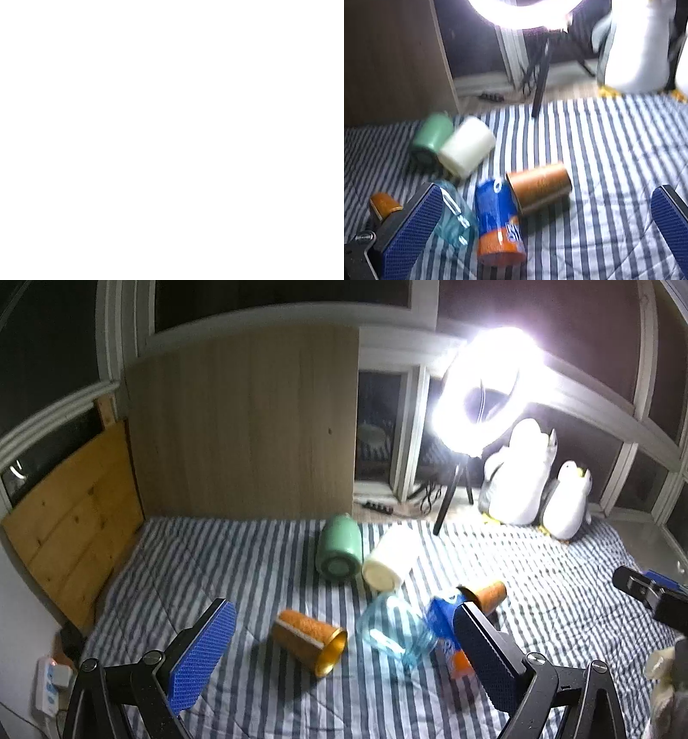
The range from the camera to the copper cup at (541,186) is 0.347 meters.
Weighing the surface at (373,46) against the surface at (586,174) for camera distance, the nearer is the surface at (586,174).
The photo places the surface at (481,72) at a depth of 0.697 meters.
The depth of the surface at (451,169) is 0.450 meters.
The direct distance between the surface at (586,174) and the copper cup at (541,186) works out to 0.102 meters.
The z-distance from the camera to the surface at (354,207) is 0.458 meters.
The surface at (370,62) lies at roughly 0.550 meters from the camera.
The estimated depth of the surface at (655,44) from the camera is 0.429 meters.
